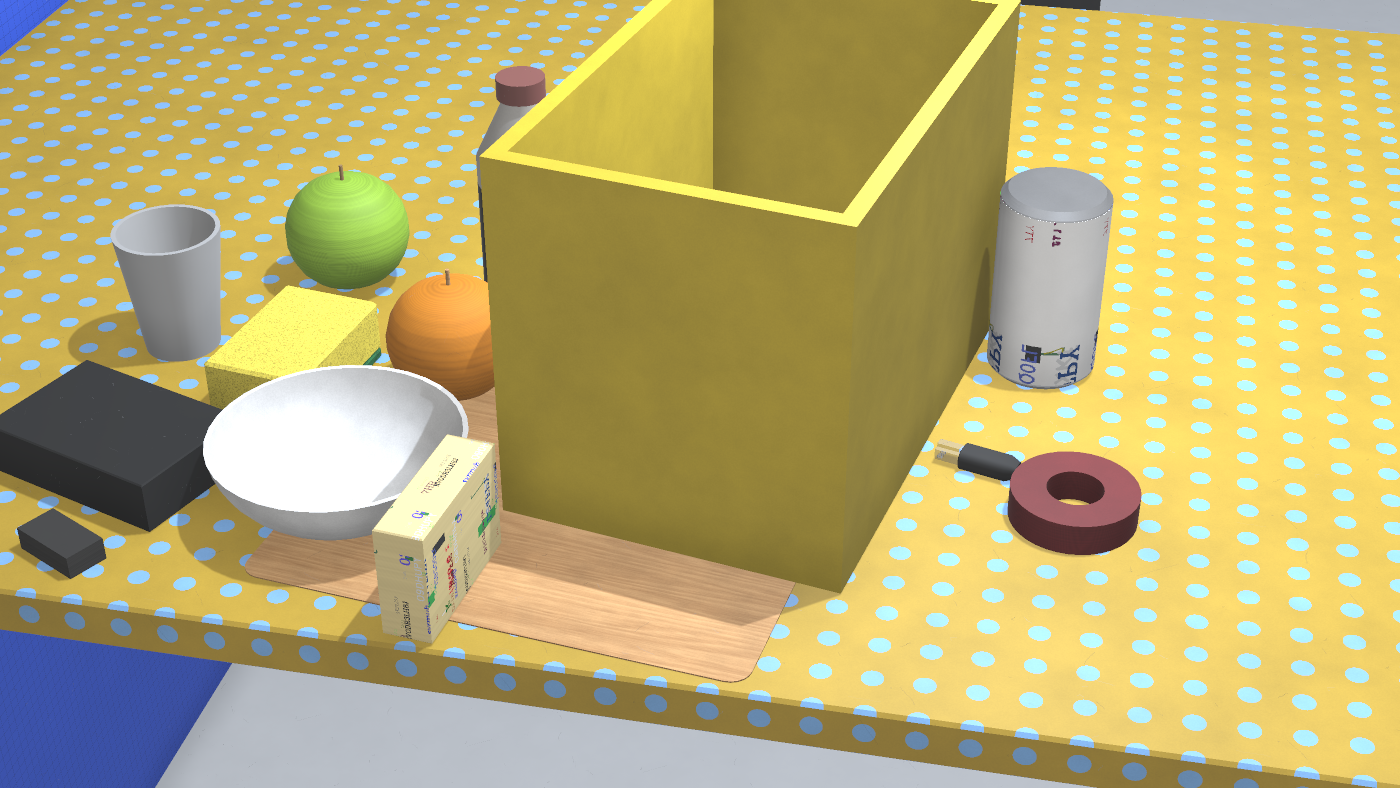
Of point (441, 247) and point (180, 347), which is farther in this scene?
point (441, 247)

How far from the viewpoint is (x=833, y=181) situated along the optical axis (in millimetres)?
1315

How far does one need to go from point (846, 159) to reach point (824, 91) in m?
0.05

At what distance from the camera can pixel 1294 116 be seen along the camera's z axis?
5.230 feet

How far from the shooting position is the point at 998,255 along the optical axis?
1.25 metres

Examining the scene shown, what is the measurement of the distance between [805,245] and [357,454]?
0.34 metres

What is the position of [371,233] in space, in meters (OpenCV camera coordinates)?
(-0.210, -0.103, 1.333)

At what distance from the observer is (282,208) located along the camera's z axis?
1.47 metres

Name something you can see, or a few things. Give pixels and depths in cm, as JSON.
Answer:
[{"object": "cup", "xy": [173, 279], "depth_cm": 126.1}, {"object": "bowl", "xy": [328, 447], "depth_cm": 120.4}]

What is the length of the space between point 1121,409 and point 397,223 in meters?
0.47

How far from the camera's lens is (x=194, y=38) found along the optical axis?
1725mm

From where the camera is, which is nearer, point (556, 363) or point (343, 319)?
point (556, 363)

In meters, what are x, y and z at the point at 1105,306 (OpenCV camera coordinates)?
(0.264, -0.057, 1.355)

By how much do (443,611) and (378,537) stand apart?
60 millimetres

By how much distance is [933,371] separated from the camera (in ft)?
3.94

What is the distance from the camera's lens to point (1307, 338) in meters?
1.32

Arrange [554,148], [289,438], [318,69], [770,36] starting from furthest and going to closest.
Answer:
[318,69], [770,36], [289,438], [554,148]

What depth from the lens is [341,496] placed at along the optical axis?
1.17 m
